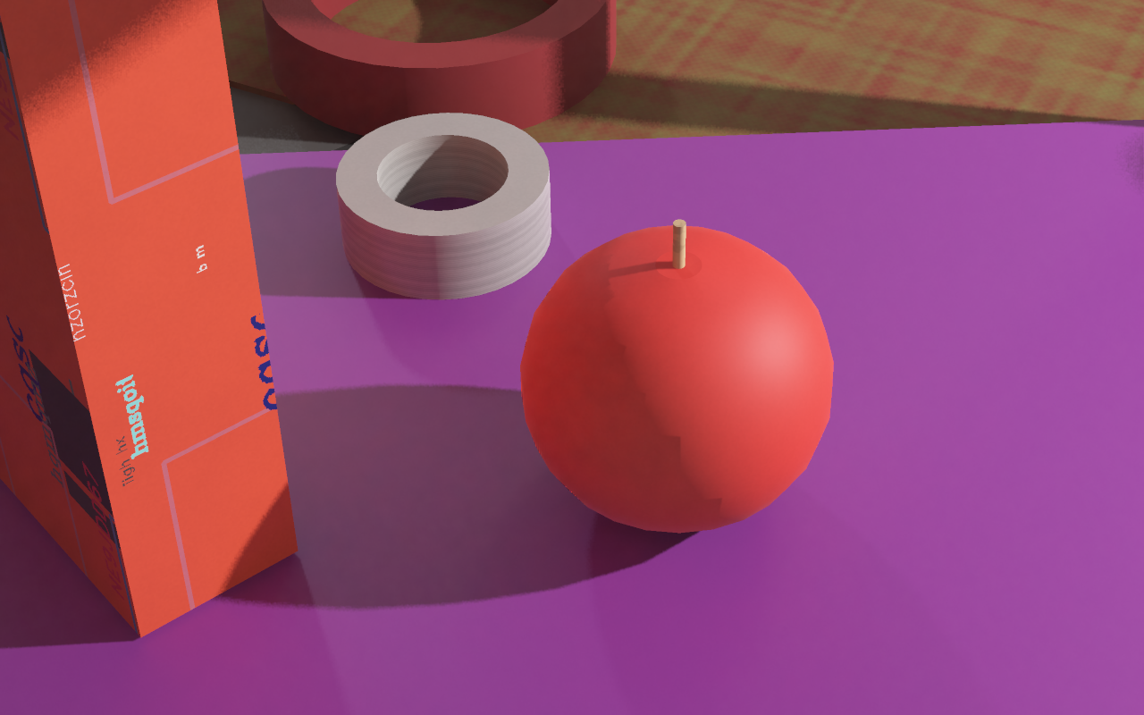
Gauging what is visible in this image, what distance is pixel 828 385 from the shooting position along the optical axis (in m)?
0.411

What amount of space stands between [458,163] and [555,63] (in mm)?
60

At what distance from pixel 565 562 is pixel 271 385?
73 millimetres

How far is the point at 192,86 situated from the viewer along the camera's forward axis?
0.348 meters

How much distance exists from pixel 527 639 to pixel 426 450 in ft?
0.197

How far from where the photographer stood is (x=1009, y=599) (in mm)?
414

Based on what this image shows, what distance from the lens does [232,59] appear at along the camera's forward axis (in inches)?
23.56

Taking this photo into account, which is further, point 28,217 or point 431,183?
point 431,183

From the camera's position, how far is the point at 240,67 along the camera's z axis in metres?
0.595

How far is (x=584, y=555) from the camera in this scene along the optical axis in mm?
426

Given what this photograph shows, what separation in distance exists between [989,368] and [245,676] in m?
0.183

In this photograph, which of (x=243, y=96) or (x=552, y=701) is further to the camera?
(x=243, y=96)

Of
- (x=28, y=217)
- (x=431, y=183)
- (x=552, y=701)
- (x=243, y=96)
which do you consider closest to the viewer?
(x=28, y=217)

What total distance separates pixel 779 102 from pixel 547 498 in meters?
0.182

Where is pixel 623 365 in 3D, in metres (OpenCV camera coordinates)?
(0.010, 0.002, 0.393)

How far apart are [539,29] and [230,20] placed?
0.108 m

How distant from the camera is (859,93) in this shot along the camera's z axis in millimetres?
579

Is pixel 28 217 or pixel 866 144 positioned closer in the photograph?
pixel 28 217

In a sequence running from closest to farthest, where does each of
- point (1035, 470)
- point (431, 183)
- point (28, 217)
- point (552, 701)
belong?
point (28, 217), point (552, 701), point (1035, 470), point (431, 183)

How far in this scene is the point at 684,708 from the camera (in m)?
0.394

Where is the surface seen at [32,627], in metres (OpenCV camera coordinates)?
(-0.108, 0.054, 0.413)

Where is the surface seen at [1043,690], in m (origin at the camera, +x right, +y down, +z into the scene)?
(0.091, 0.064, 0.396)

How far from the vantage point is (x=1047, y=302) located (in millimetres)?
487
